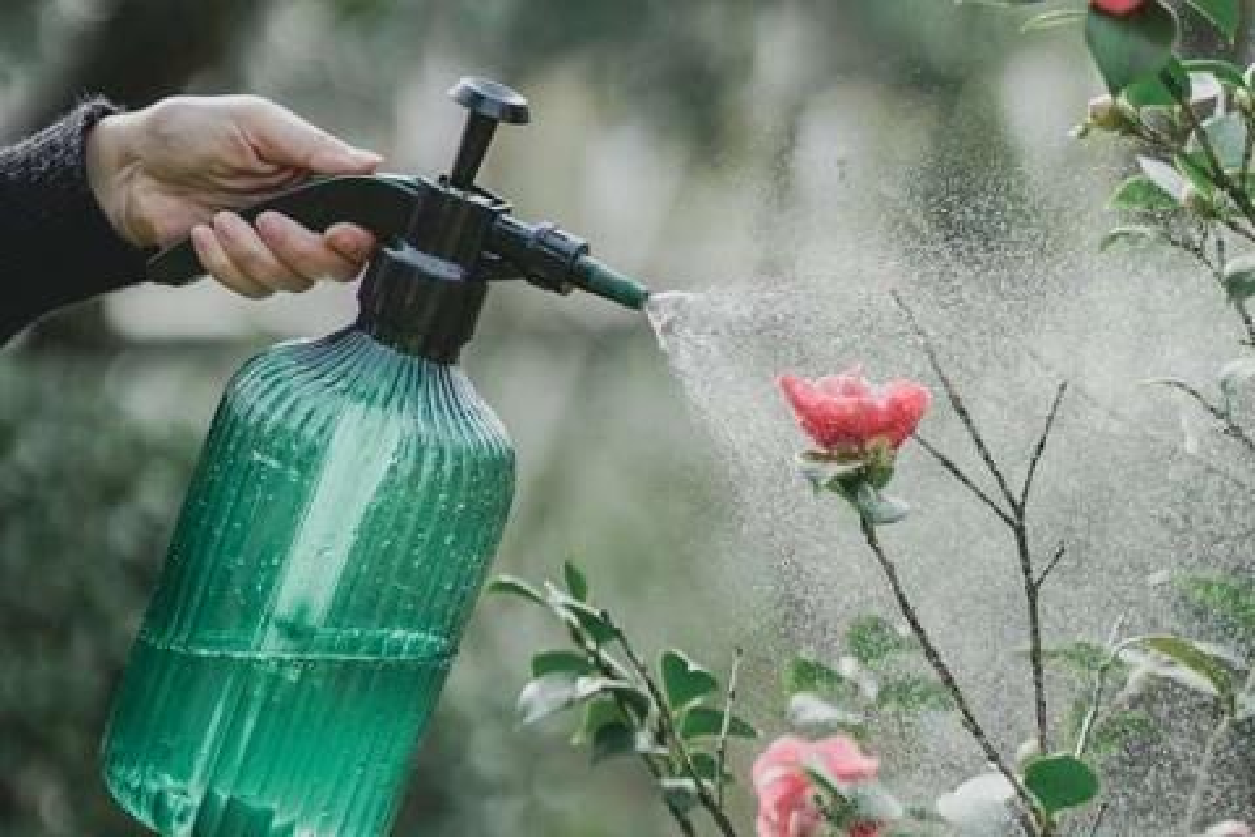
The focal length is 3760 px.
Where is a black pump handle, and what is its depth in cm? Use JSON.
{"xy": [312, 213], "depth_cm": 161.7}
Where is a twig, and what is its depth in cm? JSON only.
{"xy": [725, 728], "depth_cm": 161.1}
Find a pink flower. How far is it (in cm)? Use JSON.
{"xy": [856, 409], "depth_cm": 156.2}
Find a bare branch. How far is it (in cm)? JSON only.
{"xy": [955, 398], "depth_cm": 155.8}
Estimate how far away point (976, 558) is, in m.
1.819
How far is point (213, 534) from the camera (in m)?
1.589
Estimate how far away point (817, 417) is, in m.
1.569
